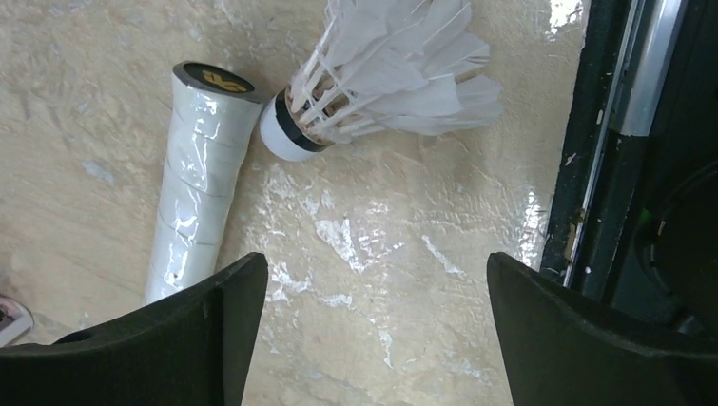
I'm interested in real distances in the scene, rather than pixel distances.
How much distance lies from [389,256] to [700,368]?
148 mm

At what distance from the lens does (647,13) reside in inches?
5.53

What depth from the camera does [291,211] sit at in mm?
191

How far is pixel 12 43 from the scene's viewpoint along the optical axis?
179 millimetres

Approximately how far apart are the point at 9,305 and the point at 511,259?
0.268m

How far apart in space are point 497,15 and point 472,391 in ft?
0.612

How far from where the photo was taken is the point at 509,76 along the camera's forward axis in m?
0.155

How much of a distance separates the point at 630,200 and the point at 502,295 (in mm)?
71

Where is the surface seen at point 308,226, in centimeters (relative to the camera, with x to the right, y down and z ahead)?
(-2.3, 1.1, 19.3)

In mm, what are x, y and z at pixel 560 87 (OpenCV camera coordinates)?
(77, -44, 154)

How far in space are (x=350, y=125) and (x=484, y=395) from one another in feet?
0.564

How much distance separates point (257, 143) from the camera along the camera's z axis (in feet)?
0.590

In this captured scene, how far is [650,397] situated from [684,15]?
134 millimetres

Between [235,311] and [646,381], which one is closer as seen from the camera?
[646,381]

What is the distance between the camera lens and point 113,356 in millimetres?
67

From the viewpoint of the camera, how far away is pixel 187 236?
16.4cm

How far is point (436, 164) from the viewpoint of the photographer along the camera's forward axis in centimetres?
17.2

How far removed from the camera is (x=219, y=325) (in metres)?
0.108

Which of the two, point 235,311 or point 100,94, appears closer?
point 235,311

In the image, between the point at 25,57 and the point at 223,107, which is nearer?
the point at 223,107

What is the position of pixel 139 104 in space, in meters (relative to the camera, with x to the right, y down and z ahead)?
(-0.093, -0.042, 0.181)

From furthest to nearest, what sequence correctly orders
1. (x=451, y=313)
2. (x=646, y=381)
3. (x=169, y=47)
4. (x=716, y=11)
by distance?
1. (x=451, y=313)
2. (x=169, y=47)
3. (x=716, y=11)
4. (x=646, y=381)

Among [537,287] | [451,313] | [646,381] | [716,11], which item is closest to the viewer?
[646,381]
